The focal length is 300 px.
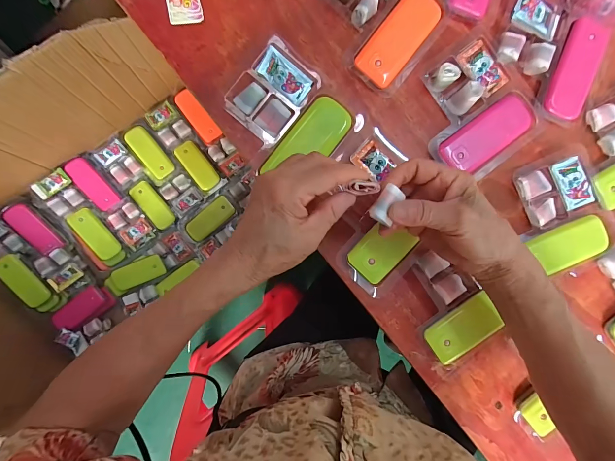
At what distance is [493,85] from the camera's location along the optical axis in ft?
1.049

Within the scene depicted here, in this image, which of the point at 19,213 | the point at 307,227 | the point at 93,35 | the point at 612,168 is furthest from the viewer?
the point at 19,213

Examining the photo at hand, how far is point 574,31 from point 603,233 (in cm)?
22.0

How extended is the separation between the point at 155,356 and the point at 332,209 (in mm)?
175

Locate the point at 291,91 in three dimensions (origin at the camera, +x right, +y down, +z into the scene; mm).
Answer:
(-15, -136, 295)

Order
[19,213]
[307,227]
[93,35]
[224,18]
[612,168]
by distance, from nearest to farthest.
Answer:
[307,227] < [224,18] < [612,168] < [93,35] < [19,213]

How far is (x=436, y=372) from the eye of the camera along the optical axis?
32.4cm

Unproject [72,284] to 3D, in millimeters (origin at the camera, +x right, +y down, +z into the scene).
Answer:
(-455, 105, 582)

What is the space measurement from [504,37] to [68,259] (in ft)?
2.503

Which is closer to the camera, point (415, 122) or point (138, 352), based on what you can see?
point (138, 352)

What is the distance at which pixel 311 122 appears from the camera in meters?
0.300

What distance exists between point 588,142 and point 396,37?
0.818 feet

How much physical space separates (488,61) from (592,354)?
0.287 m

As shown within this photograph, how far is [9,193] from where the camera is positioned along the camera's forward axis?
0.611m

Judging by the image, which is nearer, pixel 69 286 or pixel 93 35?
pixel 93 35

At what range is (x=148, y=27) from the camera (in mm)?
297

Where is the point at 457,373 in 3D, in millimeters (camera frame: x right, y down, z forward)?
(162, 154, 324)

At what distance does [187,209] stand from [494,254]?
1.814ft

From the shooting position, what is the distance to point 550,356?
0.241 m

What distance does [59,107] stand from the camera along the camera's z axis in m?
0.499

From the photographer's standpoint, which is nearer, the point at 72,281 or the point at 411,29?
the point at 411,29

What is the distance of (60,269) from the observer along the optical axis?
569mm

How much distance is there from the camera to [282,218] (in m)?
0.208
